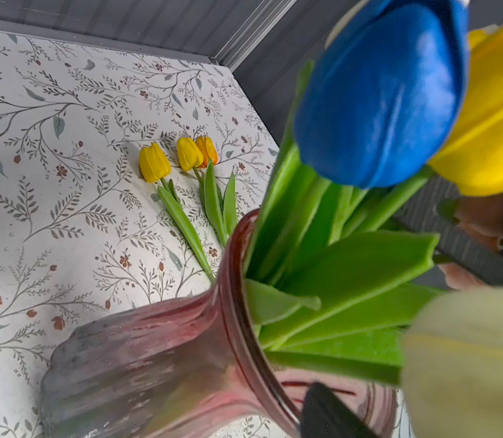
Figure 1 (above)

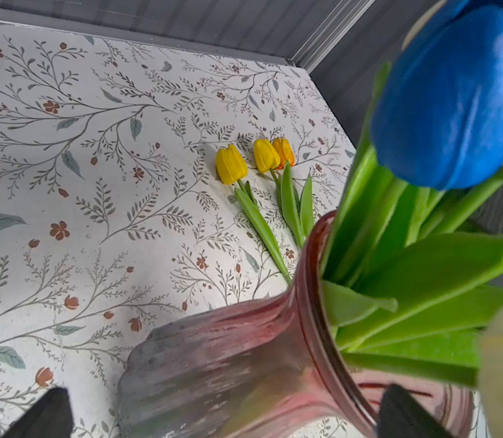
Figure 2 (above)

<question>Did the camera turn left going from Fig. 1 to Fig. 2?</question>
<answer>yes</answer>
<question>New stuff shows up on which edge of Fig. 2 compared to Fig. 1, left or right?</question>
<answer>left</answer>
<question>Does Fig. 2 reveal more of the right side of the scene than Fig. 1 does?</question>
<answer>no</answer>
